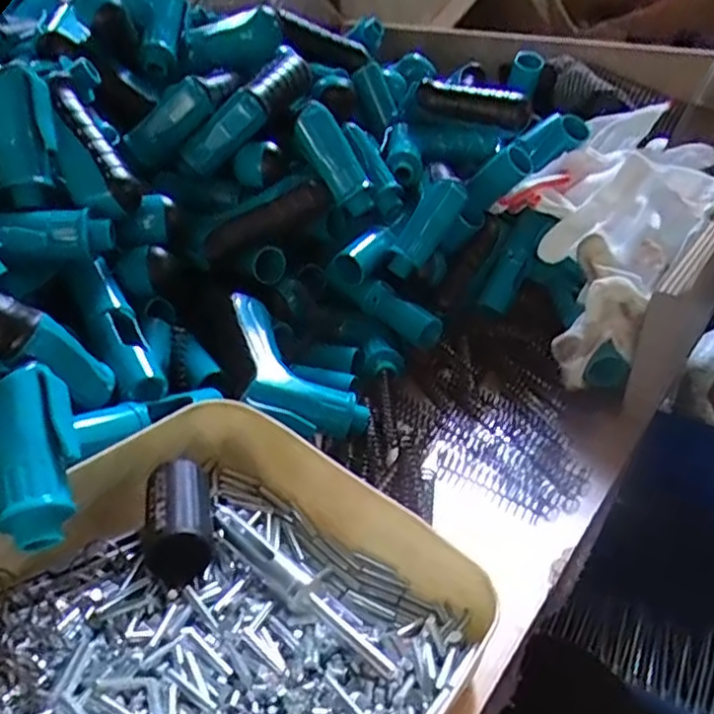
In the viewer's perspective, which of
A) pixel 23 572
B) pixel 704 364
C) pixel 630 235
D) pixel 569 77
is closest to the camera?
pixel 23 572

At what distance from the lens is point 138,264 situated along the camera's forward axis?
0.452 m

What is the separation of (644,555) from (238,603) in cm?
62.9

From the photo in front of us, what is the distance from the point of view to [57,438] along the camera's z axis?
31.4cm

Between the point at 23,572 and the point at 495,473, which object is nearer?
the point at 23,572

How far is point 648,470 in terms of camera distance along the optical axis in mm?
712

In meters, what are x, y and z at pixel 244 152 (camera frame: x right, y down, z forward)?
(-0.088, -0.160, 0.522)

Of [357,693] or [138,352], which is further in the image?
[138,352]

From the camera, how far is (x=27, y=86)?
41.2cm

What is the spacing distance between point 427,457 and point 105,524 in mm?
207

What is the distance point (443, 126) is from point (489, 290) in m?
0.155

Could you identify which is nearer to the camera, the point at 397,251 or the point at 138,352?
the point at 138,352

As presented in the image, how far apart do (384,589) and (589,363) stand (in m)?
0.229

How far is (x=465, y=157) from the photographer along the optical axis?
2.097ft

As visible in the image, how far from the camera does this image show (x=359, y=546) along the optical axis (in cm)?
36.7

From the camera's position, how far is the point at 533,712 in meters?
0.466

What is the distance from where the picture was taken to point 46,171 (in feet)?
1.392

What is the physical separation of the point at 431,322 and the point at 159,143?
0.252 m

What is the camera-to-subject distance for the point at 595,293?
470 millimetres

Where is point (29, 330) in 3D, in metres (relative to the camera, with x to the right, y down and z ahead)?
(-0.162, -0.013, 0.331)

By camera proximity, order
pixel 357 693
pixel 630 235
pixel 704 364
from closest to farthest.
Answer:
1. pixel 357 693
2. pixel 630 235
3. pixel 704 364

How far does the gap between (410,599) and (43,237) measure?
0.301 meters

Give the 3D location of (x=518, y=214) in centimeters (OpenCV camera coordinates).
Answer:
(13.5, -12.0, 56.1)
